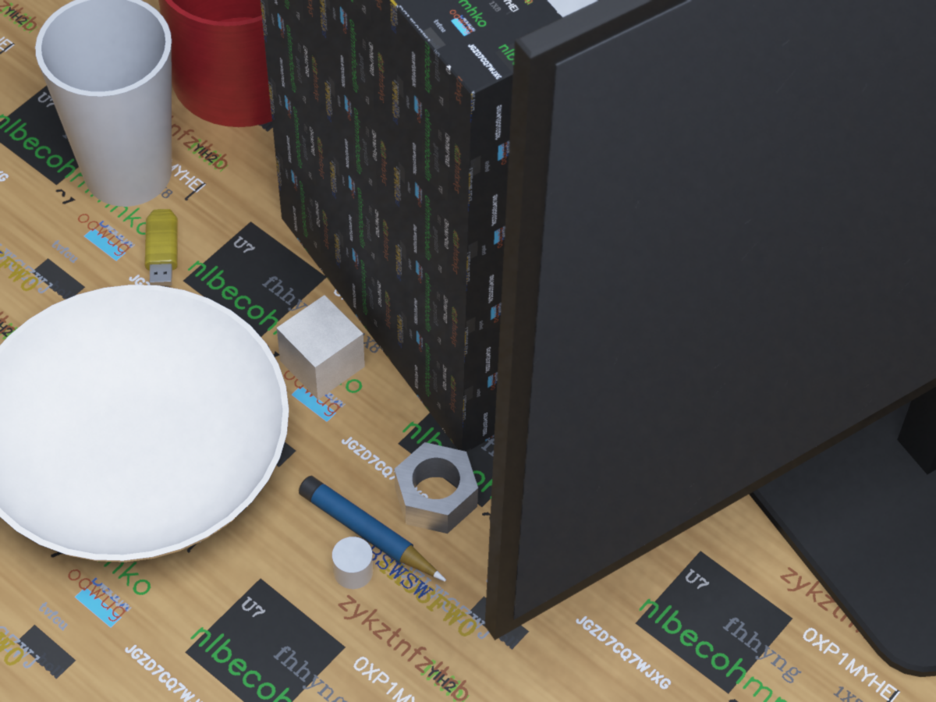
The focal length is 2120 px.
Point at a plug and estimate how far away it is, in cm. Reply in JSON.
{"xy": [161, 246], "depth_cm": 117.8}
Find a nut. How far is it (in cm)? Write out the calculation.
Position in the image: (436, 466)
Endpoints: (422, 445), (450, 531)
Span in the image = √((450 − 422)² + (531 − 445)²) = 90 px
Real span ≈ 4.7 cm
Distance = focal length × real span ÷ span in the image = 2120 × 4.7 ÷ 90 = 110.7 cm
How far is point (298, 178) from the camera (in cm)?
113.7
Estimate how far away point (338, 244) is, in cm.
113.2
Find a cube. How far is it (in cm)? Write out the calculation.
Position in the image: (320, 347)
Endpoints: (297, 313), (344, 380)
Span in the image = √((344 − 297)² + (380 − 313)²) = 82 px
Real span ≈ 4.4 cm
Distance = focal length × real span ÷ span in the image = 2120 × 4.4 ÷ 82 = 113.8 cm
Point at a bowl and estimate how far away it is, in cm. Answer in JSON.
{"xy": [135, 422], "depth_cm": 112.3}
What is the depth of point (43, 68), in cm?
111.7
